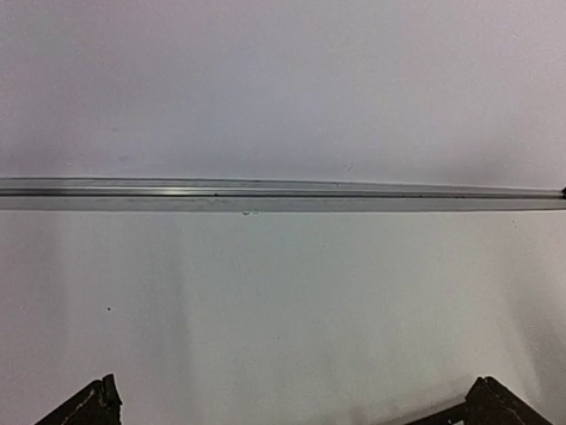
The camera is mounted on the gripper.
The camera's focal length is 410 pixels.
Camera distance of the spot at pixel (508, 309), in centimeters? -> 40.0 centimeters
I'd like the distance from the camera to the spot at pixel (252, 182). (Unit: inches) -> 15.8 inches
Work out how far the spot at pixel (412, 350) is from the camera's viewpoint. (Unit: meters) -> 0.334 meters
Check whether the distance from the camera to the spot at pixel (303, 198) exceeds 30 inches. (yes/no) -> no
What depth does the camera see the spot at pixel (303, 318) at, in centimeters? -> 32.0 centimeters
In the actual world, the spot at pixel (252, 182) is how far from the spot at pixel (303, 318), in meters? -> 0.148 meters
